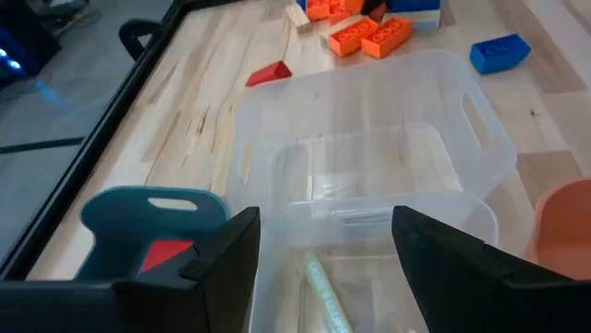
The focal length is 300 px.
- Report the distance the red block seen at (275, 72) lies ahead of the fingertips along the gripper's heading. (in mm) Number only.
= 322
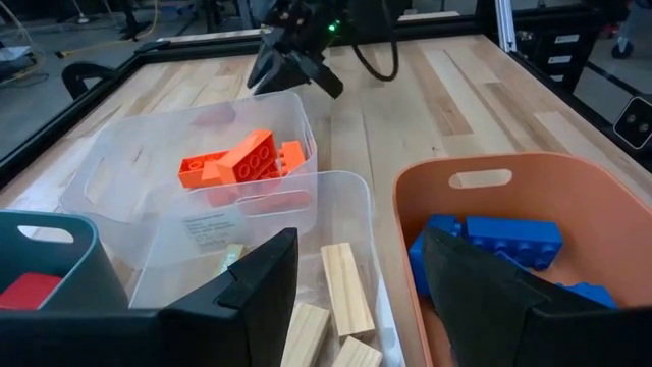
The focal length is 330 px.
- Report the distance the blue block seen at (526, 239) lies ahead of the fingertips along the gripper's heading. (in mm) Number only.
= 110
